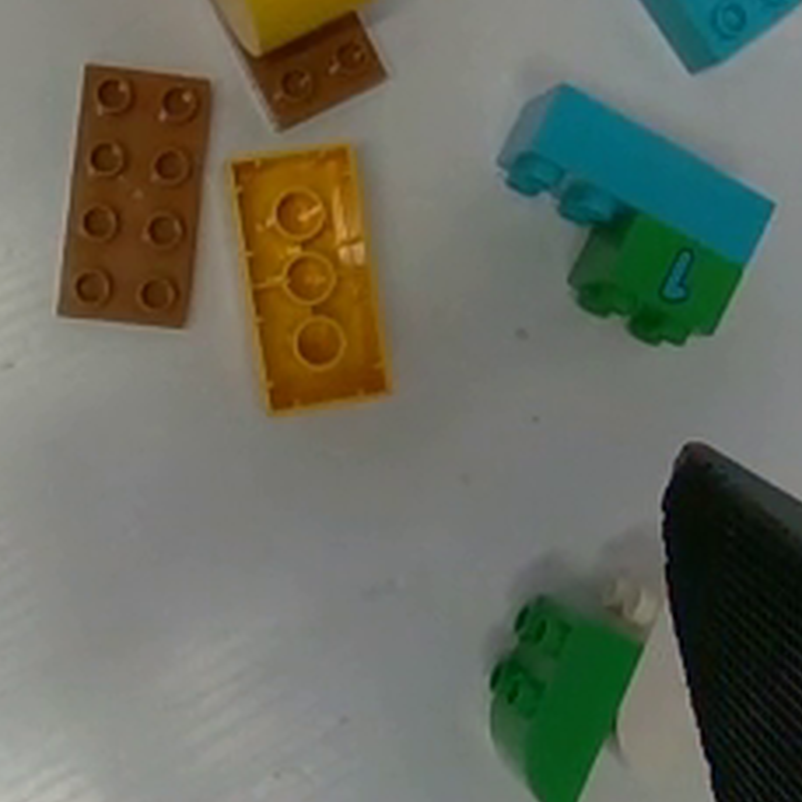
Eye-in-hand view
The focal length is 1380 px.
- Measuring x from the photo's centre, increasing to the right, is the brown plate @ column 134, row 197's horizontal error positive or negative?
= negative
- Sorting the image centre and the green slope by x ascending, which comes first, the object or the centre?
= the centre
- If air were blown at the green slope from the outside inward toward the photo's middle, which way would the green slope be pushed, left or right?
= left
